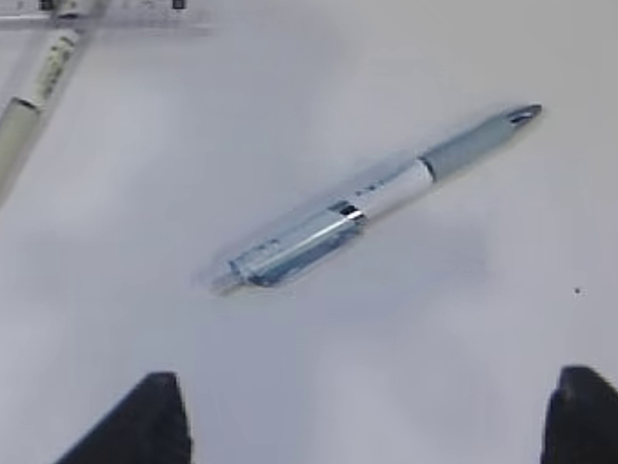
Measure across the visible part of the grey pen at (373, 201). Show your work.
Actual size ~ 14.4 cm
Edges: (220, 292), (537, 105)
Apparent size = sqrt((537 - 220)**2 + (292 - 105)**2) = 368 px
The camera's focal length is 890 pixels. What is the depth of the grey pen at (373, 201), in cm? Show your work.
Depth = focal length * actual size / apparent size = 890 * 14.4 / 368 = 34.8 cm
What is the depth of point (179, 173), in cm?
34.4
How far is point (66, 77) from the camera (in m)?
0.349
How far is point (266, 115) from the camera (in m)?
0.354
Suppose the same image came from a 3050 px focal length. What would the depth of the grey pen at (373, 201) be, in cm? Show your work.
Depth = focal length * actual size / apparent size = 3050 * 14.4 / 368 = 119.3 cm
